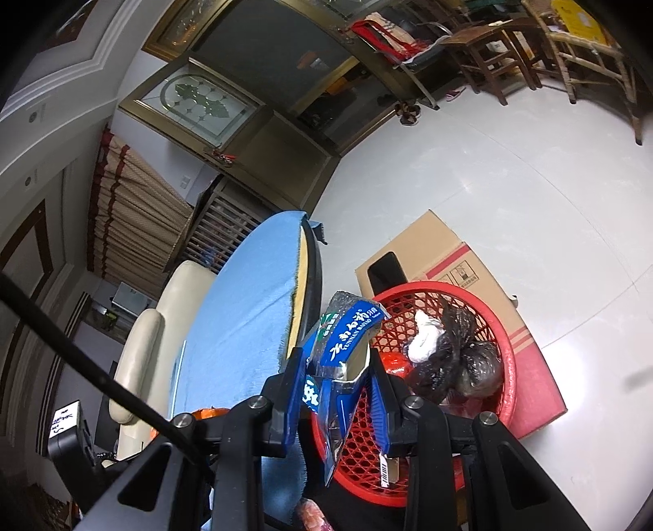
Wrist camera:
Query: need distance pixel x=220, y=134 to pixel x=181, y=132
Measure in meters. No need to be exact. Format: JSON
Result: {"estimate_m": 0.35}
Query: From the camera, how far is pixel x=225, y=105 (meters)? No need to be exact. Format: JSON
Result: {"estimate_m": 1.65}
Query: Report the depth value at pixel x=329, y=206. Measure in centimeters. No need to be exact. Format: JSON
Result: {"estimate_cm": 203}
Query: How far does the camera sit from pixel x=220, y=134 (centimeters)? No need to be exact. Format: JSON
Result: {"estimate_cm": 166}
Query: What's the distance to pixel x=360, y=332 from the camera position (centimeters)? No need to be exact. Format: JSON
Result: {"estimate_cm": 12}
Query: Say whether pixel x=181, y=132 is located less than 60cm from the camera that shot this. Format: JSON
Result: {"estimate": false}
